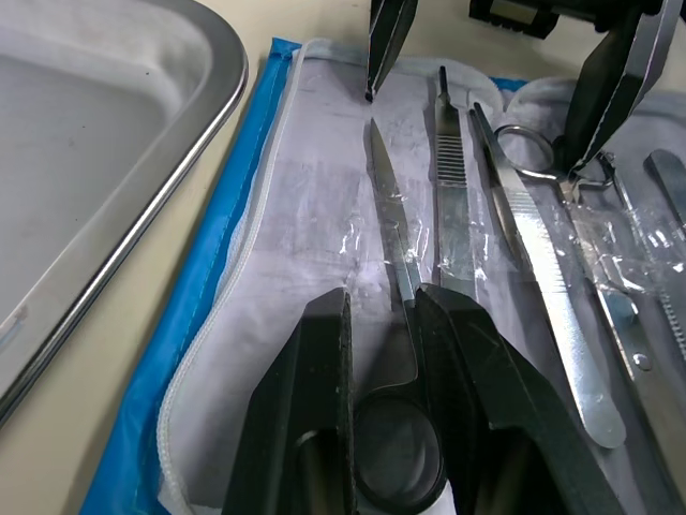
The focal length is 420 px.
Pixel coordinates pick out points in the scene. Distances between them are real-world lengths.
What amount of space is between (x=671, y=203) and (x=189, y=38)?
0.176m

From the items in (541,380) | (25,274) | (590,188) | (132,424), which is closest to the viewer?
(541,380)

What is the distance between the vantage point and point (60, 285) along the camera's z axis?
3.39 inches

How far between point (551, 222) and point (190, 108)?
0.116m

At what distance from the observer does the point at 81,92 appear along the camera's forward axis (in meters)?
0.149

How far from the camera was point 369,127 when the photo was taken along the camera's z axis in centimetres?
15.0

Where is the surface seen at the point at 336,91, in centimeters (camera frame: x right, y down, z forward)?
(-0.3, -6.3, 15.9)

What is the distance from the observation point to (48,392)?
97mm

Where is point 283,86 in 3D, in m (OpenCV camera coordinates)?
(-0.022, -0.063, 0.156)

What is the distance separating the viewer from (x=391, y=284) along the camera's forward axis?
0.114m

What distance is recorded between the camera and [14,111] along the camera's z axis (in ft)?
0.460

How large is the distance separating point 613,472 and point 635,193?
0.097 m

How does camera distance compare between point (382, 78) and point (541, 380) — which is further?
point (382, 78)

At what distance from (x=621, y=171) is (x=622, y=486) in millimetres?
109

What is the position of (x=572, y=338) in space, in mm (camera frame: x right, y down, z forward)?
(58, 21, 106)

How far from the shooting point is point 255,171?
13.1 centimetres

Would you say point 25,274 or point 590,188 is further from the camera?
point 590,188

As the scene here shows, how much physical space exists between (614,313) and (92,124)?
17.2 cm

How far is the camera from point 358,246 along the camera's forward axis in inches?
4.72

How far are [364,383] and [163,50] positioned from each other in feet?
0.447

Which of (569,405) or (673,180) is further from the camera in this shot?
(673,180)

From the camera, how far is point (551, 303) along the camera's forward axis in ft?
0.365

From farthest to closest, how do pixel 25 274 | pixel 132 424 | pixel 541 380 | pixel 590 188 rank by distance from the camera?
1. pixel 590 188
2. pixel 25 274
3. pixel 132 424
4. pixel 541 380
